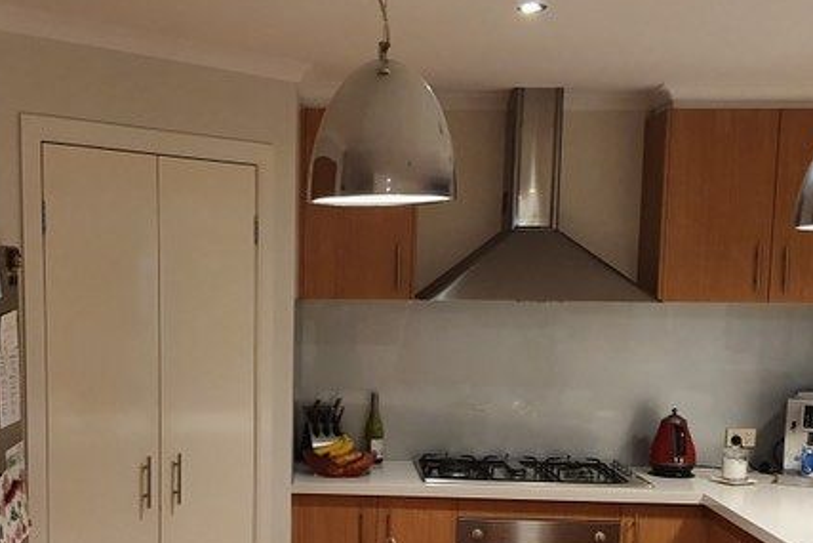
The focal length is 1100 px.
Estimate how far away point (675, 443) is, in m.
4.40
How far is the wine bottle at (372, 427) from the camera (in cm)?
457.0
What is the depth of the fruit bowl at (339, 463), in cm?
424.2
